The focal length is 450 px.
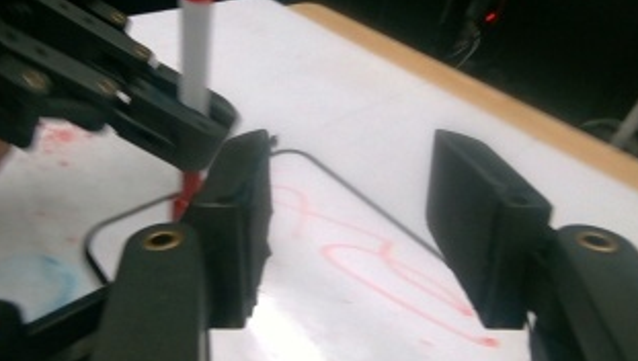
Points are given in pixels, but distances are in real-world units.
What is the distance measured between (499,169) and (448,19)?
1860 millimetres

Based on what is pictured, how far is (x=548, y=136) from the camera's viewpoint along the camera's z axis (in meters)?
0.439

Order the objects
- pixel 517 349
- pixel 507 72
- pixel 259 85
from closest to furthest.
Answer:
pixel 517 349, pixel 259 85, pixel 507 72

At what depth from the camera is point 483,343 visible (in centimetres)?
22.8

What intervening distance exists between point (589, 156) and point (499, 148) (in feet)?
0.363

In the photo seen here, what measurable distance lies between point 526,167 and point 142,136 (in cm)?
31.1

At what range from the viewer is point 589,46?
1.511m

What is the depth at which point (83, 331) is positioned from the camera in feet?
0.214

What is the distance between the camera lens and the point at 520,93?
178.5 centimetres

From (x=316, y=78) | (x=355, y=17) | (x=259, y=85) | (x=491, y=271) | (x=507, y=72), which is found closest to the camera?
(x=491, y=271)

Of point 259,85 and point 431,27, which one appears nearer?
point 259,85

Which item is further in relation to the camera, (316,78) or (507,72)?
(507,72)

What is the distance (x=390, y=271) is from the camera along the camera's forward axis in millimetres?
255

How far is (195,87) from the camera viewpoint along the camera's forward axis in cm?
16.0

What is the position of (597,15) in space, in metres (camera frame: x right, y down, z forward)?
(0.938, -0.555, 1.464)

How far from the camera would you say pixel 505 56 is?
1.796 metres

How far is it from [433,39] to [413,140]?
153.9 cm

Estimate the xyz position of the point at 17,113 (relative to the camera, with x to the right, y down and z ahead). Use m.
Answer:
(-0.104, -0.023, 0.151)

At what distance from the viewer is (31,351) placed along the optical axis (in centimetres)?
6.0

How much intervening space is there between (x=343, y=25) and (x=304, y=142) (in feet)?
0.997

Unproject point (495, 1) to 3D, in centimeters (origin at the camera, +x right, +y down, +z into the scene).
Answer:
(72.1, -73.4, 178.0)

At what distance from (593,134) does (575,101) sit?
13.4 centimetres

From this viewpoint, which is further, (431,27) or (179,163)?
(431,27)
